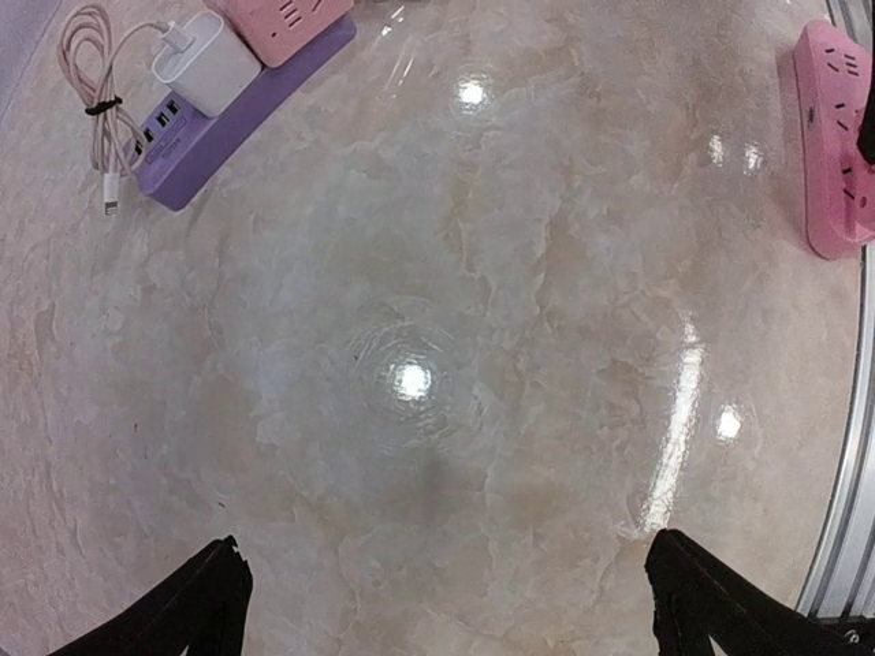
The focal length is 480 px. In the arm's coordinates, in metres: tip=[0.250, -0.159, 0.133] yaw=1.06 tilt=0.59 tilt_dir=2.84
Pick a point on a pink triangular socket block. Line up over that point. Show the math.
Pink triangular socket block: at (825, 92)
Going straight down, the gripper lands at: (481, 469)
Offset right in the picture ≈ 0.198 m
Offset up in the picture ≈ 0.182 m
Picture right, in the arm's axes = (cos(yaw), sin(yaw)) = (cos(1.06), sin(1.06)) = (0.489, 0.872)
Picture up, in the arm's axes = (-sin(yaw), cos(yaw)) = (-0.872, 0.489)
Move = offset right × picture right + offset up × picture up = 0.198 × (0.489, 0.872) + 0.182 × (-0.872, 0.489) = (-0.062, 0.262) m
New position = tip + move = (0.250, -0.159) + (-0.062, 0.262) = (0.188, 0.103) m
Distance to move = √((-0.062)² + 0.262²) = 0.269 m
Lined up before the move (within 0.02 m)? 0.269 ≥ 0.02, so no
